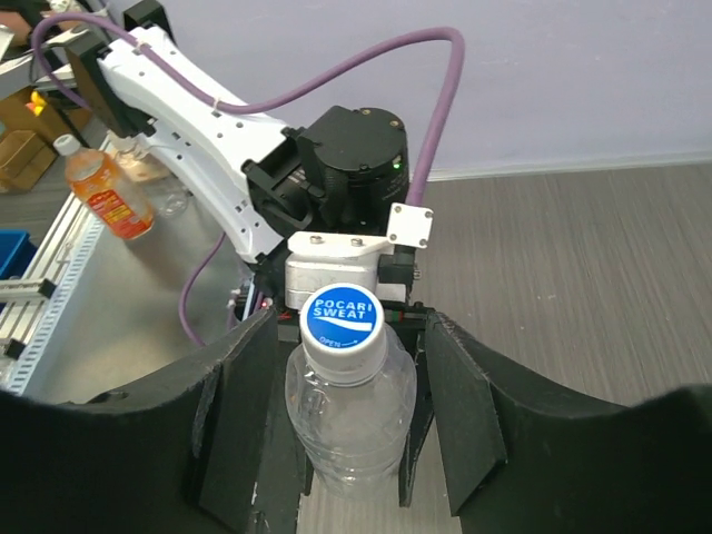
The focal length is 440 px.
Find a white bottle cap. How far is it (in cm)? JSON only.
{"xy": [342, 316], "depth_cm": 14.5}
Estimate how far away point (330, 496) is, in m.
0.52
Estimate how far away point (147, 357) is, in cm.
67.1
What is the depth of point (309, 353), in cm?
14.9
